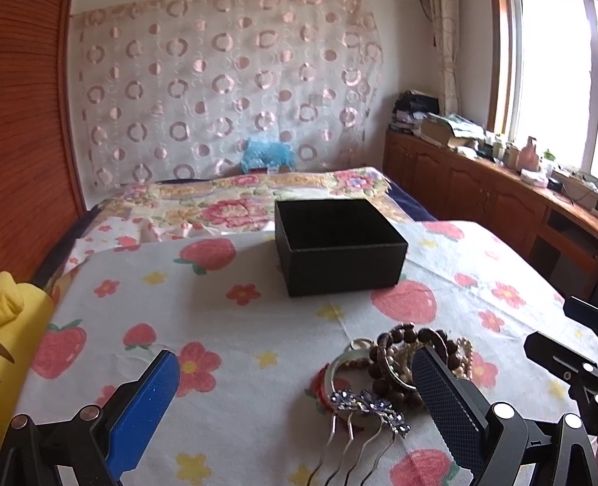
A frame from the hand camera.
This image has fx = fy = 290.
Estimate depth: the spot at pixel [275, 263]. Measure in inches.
13.8 inches.
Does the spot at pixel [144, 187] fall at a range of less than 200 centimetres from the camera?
Yes.
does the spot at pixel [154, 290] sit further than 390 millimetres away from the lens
No.
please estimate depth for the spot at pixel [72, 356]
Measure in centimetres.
20.2 centimetres.
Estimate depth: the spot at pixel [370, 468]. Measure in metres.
0.144 metres.
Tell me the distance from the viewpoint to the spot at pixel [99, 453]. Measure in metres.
0.041 metres.
